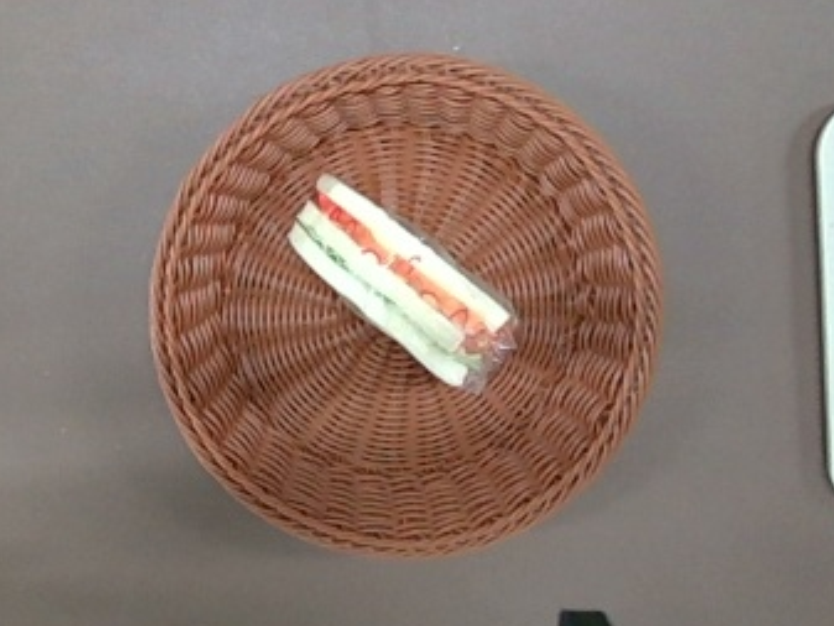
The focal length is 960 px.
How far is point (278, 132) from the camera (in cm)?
53.9
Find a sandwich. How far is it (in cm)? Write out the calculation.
Position in the image: (402, 283)
Edges: (368, 321), (432, 245)
Size in the image = sqrt((432 - 368)^2 + (321 - 245)^2) = 99 px
True size ≈ 5.2 cm
Distance from the camera = focal length * true size / size in the image = 960 * 5.2 / 99 = 50.4 cm
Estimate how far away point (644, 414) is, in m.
0.617
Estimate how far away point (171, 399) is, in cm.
55.7
